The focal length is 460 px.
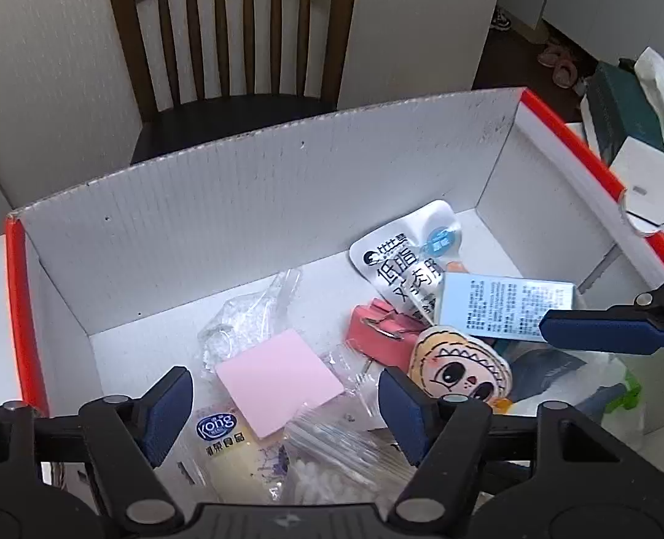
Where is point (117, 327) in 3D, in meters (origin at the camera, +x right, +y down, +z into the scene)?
(-0.123, 0.034, 0.244)

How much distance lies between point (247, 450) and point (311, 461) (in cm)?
3.3

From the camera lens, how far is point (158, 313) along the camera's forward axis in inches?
9.94

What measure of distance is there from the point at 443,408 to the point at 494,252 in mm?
225

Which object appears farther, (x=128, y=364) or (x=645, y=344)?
(x=128, y=364)

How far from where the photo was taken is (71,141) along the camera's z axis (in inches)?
34.21

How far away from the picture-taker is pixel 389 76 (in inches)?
43.57

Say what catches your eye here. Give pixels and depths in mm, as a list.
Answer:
- snack packet (230, 447): 178 mm
- cartoon-face plush (467, 370): 197 mm
- tissue box (642, 115): 323 mm
- white box (230, 201): 211 mm
- light blue printed card (507, 309): 221 mm
- wooden chair (248, 31): 825 mm

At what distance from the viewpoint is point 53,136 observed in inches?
32.91

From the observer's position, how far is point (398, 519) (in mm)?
61

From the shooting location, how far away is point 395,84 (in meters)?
1.137

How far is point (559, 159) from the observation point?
9.25 inches

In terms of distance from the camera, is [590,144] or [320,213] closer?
[320,213]

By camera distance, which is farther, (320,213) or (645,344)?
(320,213)

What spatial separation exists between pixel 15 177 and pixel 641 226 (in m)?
1.143

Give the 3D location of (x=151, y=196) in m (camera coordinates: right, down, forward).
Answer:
(-0.077, -0.032, 0.185)

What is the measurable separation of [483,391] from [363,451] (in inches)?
2.78

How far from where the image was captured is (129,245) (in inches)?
7.89
